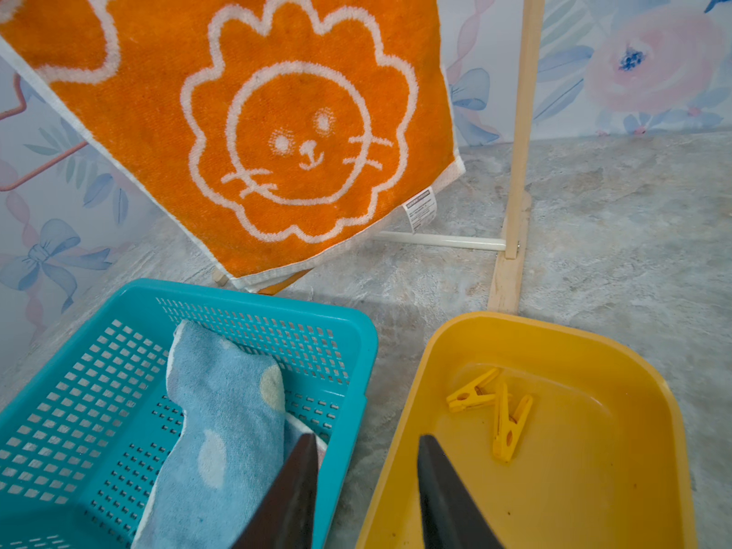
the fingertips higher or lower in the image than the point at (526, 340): Lower.
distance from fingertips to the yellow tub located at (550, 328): 20.5 cm.
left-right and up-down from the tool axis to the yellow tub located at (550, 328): 13.8 cm to the right, then 5.7 cm down.
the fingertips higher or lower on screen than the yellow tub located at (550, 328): Lower.
